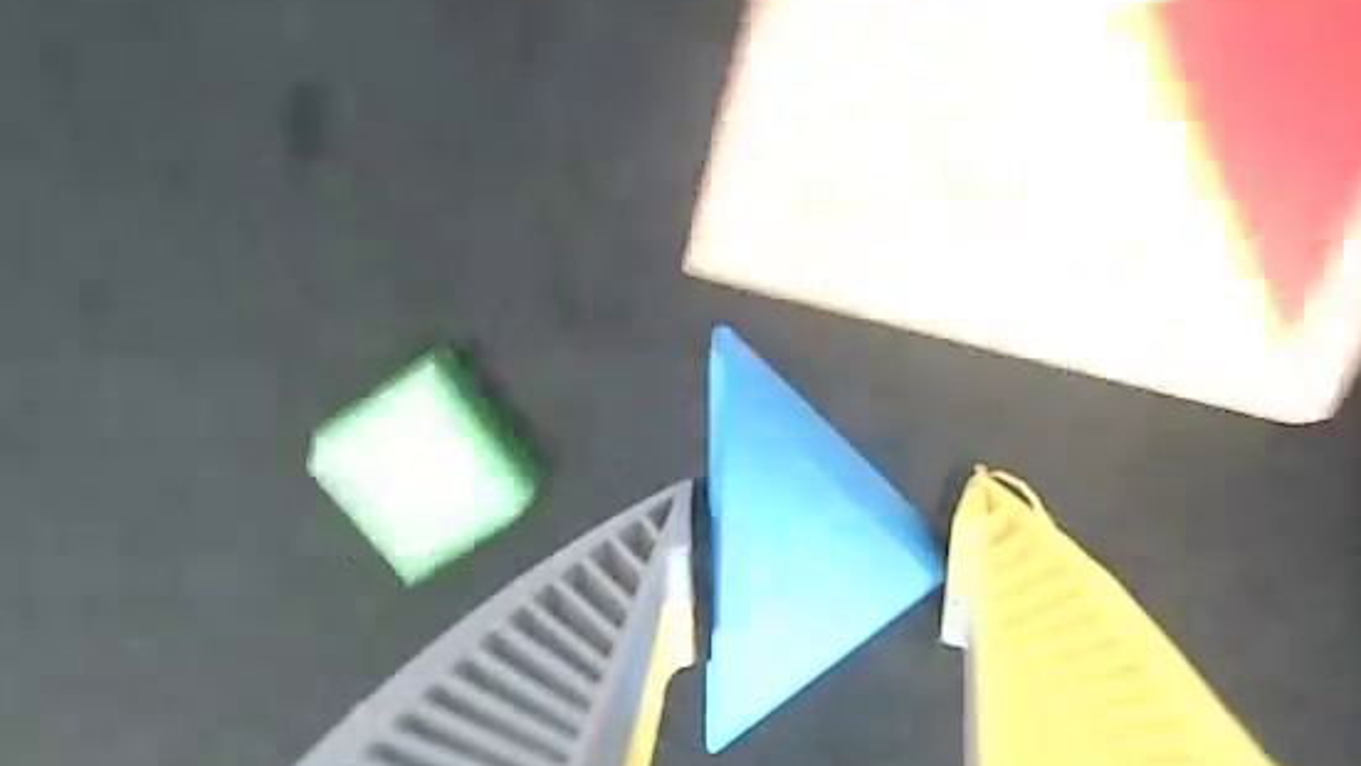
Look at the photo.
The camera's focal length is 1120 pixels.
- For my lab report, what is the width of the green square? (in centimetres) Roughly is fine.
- 4 centimetres.
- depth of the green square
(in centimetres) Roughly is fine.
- 23 centimetres.
